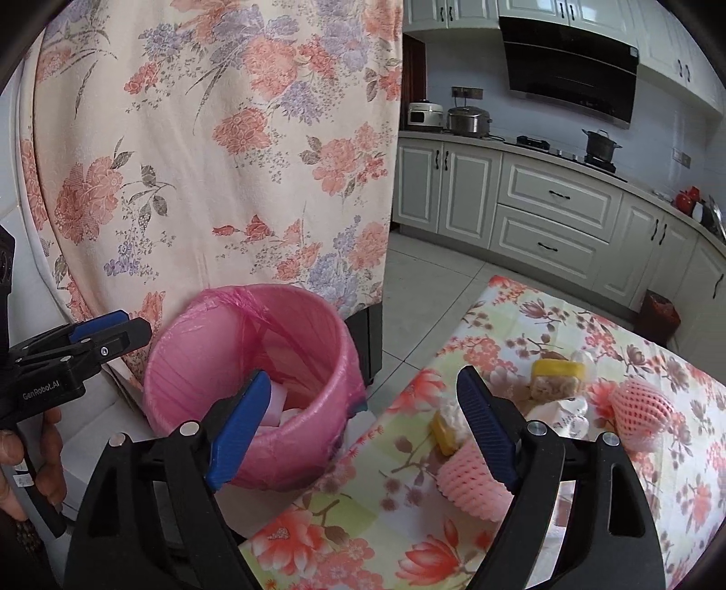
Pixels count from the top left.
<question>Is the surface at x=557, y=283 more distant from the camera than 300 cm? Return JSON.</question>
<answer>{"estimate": false}</answer>
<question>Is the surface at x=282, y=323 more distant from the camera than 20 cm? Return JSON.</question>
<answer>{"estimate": true}</answer>
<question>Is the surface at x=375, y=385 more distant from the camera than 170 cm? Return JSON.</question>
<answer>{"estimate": false}</answer>
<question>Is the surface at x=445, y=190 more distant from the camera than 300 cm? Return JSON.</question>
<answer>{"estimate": false}</answer>
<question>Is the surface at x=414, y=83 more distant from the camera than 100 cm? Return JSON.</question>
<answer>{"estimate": true}</answer>
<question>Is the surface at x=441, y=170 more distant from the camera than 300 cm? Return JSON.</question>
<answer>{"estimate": false}</answer>
